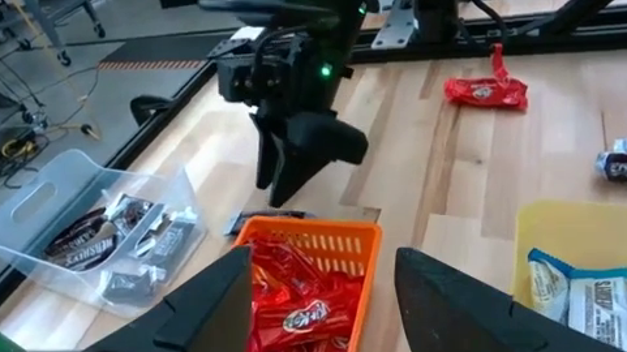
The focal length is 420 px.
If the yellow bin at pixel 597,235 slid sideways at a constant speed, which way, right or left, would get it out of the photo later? left
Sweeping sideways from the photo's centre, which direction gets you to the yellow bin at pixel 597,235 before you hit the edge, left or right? right
